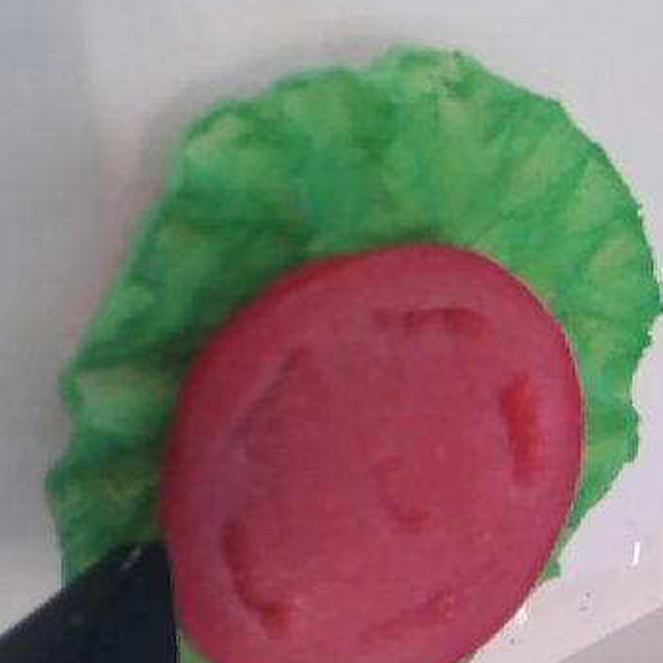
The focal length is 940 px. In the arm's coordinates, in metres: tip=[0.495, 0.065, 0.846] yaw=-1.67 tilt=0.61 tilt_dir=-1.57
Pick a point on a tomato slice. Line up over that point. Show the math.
Tomato slice: pixel (374, 466)
Going straight down, the gripper lands at: (308, 487)
Error right in the picture ≈ 0.012 m
Error up in the picture ≈ 0.001 m
Picture right, in the arm's axes = (cos(yaw), sin(yaw)) = (cos(-1.67), sin(-1.67)) = (-0.099, -0.995)
Picture up, in the arm's axes = (-sin(yaw), cos(yaw)) = (0.995, -0.099)
Move = error right × picture right + error up × picture up = 0.012 × (-0.099, -0.995) + 0.001 × (0.995, -0.099) = (0.000, -0.012) m
Goal = tip + move = (0.495, 0.065) + (0.000, -0.012) = (0.495, 0.053) m
Distance to move = √(0.000² + (-0.012)²) = 0.012 m
Already lined up (within 0.02 m)? 0.012 < 0.02, so yes
